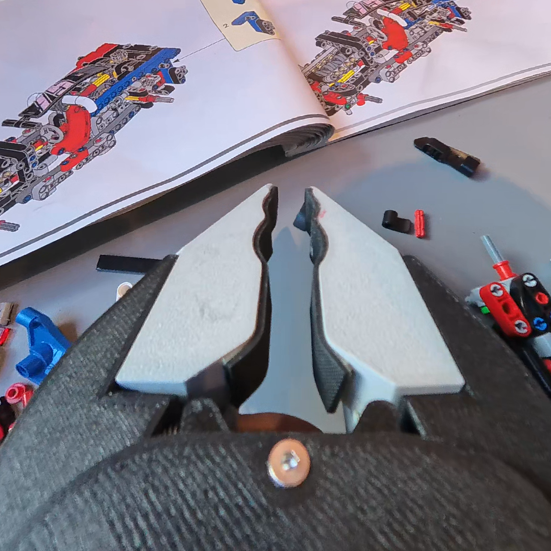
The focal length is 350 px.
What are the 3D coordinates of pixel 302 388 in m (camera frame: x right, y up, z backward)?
(0.013, -0.047, -0.164)

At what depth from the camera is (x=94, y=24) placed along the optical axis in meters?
0.20

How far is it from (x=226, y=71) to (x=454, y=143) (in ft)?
0.47

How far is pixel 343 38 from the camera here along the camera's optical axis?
0.691ft

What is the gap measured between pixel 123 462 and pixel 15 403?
141 mm

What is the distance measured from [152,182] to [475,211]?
17.2 centimetres

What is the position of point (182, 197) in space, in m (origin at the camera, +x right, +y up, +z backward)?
(-0.051, 0.046, -0.188)

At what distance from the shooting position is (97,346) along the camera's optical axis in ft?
0.25

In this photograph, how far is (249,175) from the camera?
7.53 inches

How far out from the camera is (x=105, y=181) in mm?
167

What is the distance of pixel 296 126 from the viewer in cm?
16.4

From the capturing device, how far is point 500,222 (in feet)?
0.59

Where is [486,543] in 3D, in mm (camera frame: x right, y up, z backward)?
(26, -32, -47)

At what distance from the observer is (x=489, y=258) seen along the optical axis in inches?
6.96

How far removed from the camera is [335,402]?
81mm

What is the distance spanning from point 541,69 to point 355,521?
0.937ft

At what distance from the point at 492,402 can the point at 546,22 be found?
0.30m
